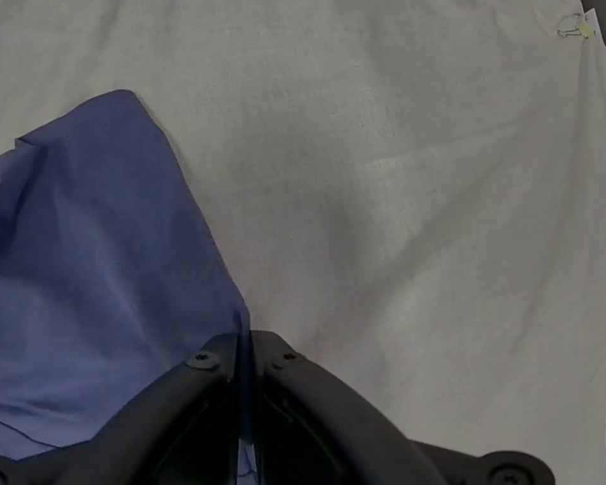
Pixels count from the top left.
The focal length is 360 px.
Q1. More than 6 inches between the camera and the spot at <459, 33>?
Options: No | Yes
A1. Yes

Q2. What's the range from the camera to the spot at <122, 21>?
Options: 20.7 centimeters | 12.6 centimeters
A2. 20.7 centimeters

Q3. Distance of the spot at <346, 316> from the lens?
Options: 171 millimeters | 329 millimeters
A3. 171 millimeters

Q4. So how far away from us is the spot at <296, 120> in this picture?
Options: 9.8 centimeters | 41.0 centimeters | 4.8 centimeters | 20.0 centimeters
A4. 20.0 centimeters

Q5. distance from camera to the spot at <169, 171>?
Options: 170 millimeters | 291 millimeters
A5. 170 millimeters

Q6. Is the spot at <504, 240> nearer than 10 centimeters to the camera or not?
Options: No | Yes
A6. No

